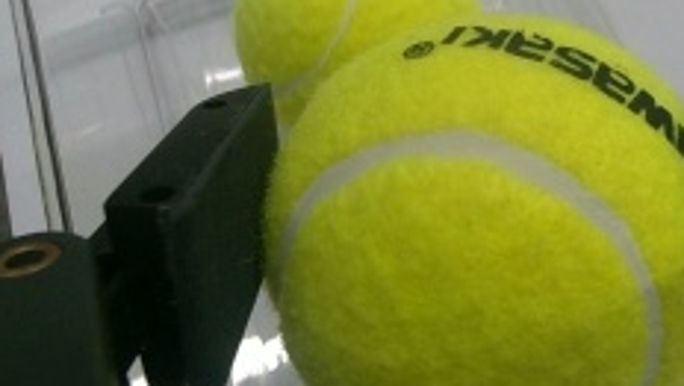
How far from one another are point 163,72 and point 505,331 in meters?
0.18

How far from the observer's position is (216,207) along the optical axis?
0.279 ft

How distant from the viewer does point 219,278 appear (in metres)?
0.09

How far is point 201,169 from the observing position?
8.4cm

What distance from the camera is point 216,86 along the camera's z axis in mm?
219

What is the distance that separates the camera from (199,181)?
0.08 metres

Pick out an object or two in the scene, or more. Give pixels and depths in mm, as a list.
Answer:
- yellow tennis ball (493, 254): 72 mm

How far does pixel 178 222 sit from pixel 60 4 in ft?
0.63

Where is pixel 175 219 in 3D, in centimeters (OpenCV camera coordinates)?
(-1.9, 0.3, 7.7)

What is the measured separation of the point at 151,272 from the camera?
80 millimetres

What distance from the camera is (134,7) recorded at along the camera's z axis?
0.778ft

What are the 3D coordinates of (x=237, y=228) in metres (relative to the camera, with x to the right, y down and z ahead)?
(-0.014, 0.005, 0.091)

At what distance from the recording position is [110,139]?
21.6 centimetres

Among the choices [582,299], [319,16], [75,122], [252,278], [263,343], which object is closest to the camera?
[582,299]

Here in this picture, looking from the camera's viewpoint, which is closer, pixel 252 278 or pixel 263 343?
pixel 252 278

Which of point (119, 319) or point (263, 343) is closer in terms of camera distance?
point (119, 319)

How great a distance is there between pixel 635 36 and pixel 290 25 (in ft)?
0.41

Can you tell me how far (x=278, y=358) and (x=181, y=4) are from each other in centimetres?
12.9
